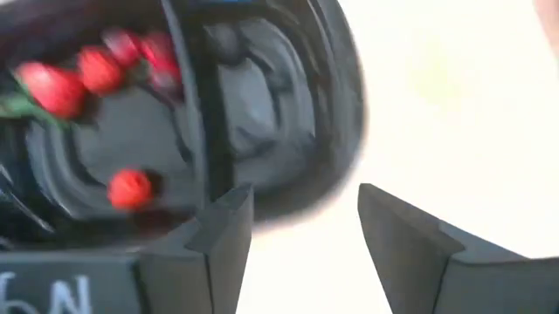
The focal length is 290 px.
- What's the camera's distance to the strawberry @ (x=100, y=69), in cm? Roughly is fine. Just the number.
= 18
